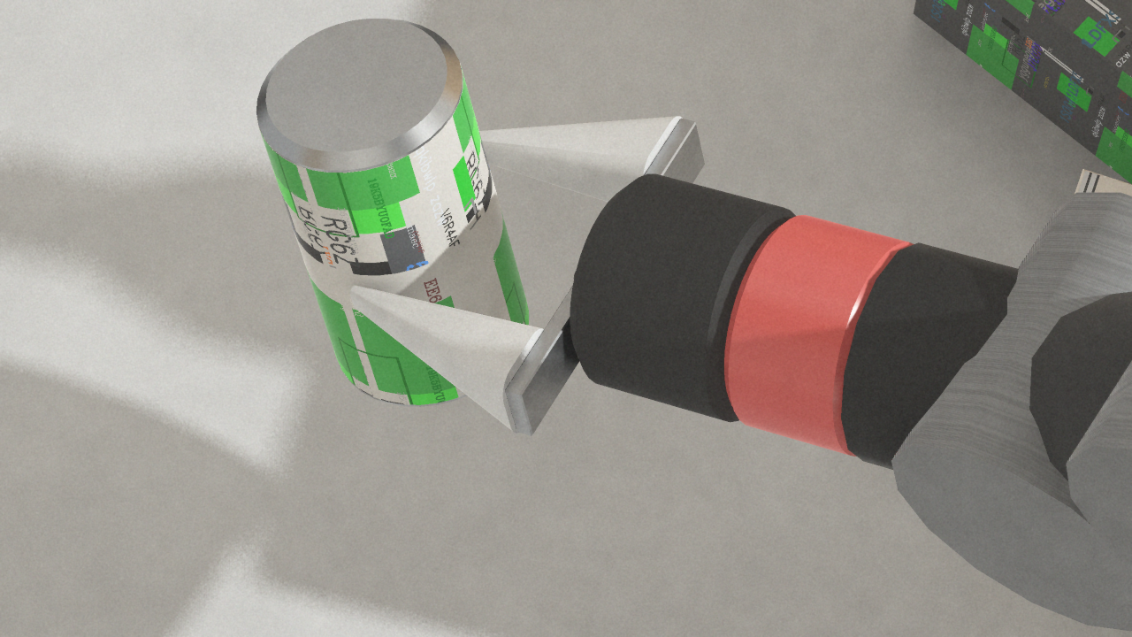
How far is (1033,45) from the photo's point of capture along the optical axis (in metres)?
1.557

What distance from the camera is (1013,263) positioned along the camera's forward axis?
1.573 m

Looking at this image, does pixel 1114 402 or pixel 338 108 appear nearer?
pixel 1114 402

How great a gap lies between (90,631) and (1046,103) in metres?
0.421

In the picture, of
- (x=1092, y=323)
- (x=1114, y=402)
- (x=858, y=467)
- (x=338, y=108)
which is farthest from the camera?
(x=858, y=467)

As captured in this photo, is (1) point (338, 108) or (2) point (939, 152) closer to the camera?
(1) point (338, 108)

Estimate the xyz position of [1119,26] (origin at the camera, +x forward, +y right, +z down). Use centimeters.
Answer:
(152.8, 20.7, -10.9)

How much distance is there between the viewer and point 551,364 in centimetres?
125.9

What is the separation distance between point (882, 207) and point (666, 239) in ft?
1.147

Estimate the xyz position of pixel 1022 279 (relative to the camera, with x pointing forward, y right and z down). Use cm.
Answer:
(120.7, 13.5, -1.2)

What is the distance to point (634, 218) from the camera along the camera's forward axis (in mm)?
1252

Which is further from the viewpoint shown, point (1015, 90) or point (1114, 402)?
point (1015, 90)

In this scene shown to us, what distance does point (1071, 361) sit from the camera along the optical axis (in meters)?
1.140

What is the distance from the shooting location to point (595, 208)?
1.580m

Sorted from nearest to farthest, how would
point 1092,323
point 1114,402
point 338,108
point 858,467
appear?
point 1114,402 → point 1092,323 → point 338,108 → point 858,467

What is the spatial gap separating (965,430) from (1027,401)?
2.0cm

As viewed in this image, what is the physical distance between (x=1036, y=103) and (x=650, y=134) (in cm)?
32.9

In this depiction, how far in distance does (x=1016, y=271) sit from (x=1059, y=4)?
32.8 centimetres

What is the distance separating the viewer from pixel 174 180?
1.583 m

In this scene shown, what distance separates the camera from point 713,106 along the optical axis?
62.88 inches

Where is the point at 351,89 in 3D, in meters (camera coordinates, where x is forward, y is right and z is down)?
(1.273, -0.067, -0.071)

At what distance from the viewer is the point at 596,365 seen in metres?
1.263

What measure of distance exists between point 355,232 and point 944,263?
188 millimetres
